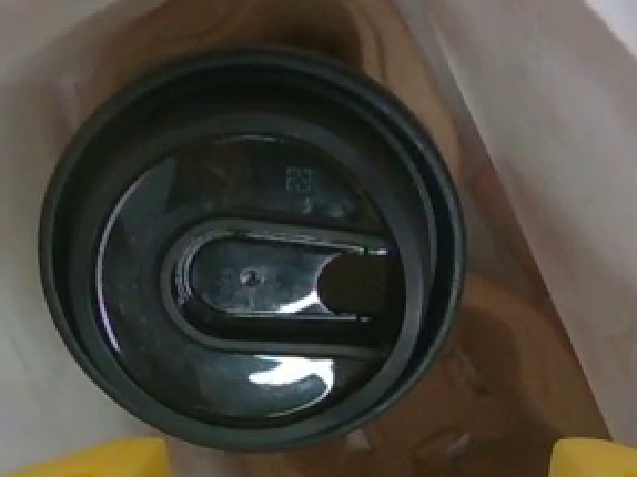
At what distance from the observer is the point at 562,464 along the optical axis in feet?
0.292

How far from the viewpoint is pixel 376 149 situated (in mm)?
176

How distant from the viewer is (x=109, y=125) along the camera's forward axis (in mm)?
170

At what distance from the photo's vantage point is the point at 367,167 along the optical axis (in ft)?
0.574

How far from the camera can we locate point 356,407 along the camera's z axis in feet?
0.612

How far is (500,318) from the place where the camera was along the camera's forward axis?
0.275 m

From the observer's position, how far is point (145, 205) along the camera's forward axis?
177mm

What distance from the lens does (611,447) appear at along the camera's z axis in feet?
0.292

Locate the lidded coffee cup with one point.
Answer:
[251, 273]
